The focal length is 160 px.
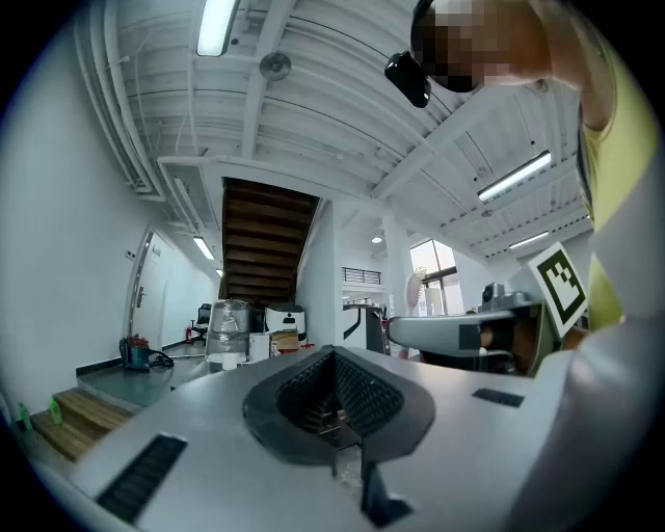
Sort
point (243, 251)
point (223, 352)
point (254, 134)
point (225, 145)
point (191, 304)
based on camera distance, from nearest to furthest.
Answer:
point (254, 134) < point (225, 145) < point (223, 352) < point (243, 251) < point (191, 304)

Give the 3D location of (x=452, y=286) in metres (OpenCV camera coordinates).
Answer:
(5.232, 0.845, 5.811)

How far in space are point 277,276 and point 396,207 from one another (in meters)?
2.341

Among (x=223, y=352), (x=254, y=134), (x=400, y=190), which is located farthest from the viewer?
(x=400, y=190)

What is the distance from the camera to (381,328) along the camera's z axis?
2.036 m

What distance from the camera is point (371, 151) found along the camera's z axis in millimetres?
1539

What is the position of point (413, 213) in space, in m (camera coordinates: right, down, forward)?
(1.400, -0.920, 2.456)

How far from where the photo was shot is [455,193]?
2.004 meters

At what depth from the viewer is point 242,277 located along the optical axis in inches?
106.41

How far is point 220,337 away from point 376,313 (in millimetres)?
2077

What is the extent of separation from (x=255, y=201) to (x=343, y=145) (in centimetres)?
136.7

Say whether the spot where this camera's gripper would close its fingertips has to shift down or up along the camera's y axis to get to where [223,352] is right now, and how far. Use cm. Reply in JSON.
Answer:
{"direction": "down", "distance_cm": 102.3}

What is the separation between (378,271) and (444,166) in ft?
19.326

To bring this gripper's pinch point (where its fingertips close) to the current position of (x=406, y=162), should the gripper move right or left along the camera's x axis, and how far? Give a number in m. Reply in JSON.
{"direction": "right", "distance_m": 0.876}

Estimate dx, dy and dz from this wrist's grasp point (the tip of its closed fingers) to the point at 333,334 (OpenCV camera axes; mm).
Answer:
(6, 647, 1447)

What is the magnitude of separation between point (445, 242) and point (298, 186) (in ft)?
10.665

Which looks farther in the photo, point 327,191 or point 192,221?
point 192,221

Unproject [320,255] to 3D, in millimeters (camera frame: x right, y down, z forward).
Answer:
(-154, -162, 2154)

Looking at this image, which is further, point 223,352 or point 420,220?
point 420,220

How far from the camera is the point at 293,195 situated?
2036 millimetres

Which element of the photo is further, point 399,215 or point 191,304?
point 191,304

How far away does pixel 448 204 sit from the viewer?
7.420 feet

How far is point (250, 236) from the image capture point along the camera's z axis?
2.302 metres

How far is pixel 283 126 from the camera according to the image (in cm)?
123.7

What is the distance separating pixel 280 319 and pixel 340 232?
54.15 inches

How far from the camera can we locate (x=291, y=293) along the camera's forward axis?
3.240 metres

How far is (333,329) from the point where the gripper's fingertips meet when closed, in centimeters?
157.9
